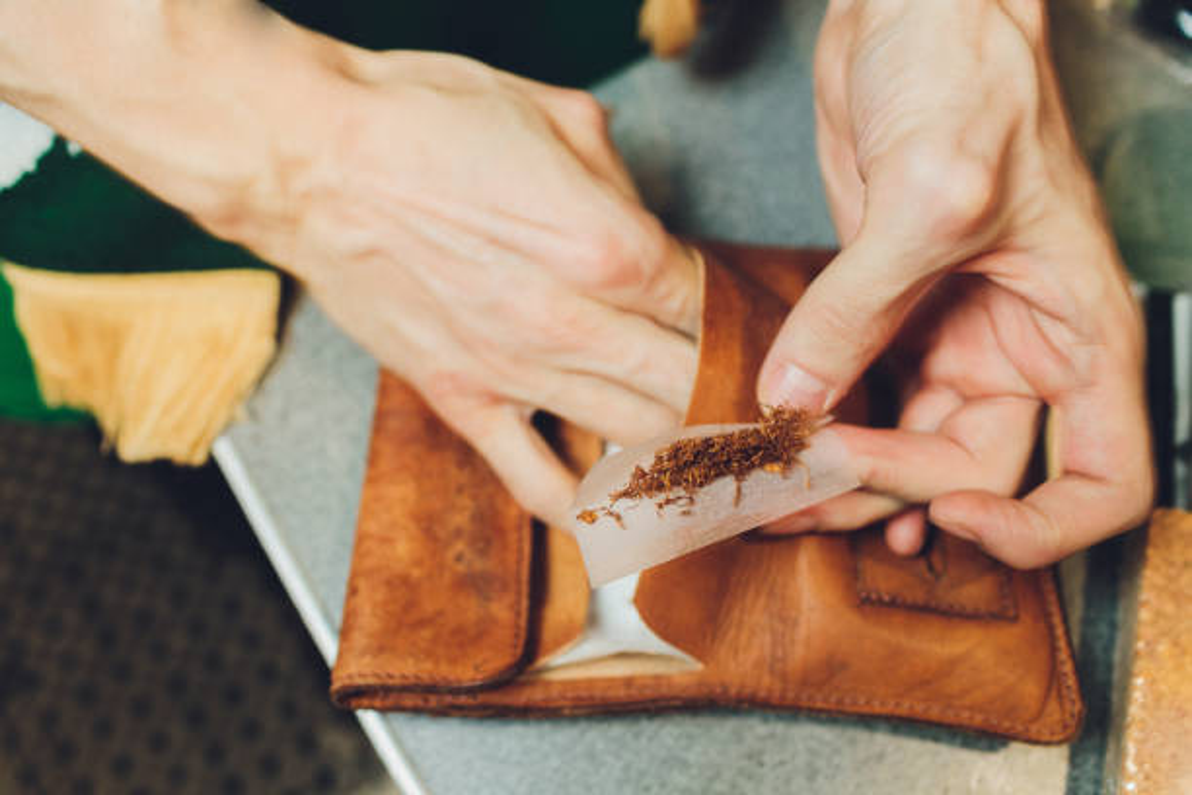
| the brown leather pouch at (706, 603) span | 17.4 cm |
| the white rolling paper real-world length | 6.2 cm |
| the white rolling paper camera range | 23.8 cm |
